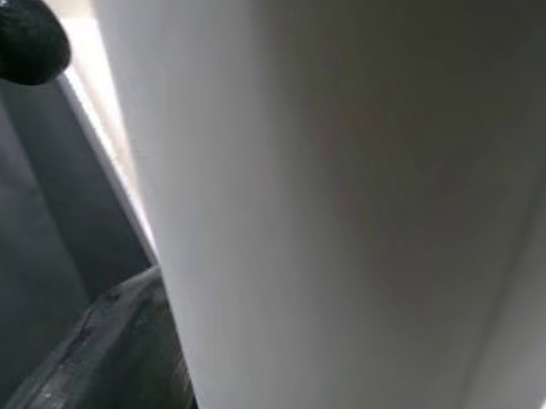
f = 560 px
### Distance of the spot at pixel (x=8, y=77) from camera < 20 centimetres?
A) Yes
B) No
A

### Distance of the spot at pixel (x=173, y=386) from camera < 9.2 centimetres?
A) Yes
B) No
A

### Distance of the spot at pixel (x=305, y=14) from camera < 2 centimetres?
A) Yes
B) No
B

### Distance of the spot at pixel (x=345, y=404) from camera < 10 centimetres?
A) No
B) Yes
B

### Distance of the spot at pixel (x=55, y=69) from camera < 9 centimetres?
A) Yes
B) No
B

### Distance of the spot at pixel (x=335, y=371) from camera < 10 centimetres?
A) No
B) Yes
B

